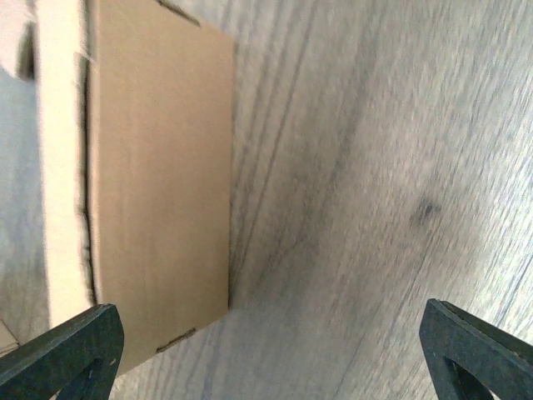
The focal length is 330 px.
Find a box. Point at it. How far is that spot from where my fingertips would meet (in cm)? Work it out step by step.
Where the fingertips would meet: at (271, 321), depth ≈ 9.5 cm
Box: at (136, 74), depth ≈ 14.4 cm
Forward = object depth − fingertip depth = 14.4 − 9.5 = 4.9 cm
Right of the fingertips ≈ -6.0 cm
Down from the fingertips ≈ -9.2 cm
Total distance = √(forward² + right² + down²) = √(4.9² + (-6.0)² + (-9.2)²) = 12.0 cm
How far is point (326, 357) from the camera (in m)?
0.193
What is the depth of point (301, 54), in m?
0.185
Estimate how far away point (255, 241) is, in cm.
21.0
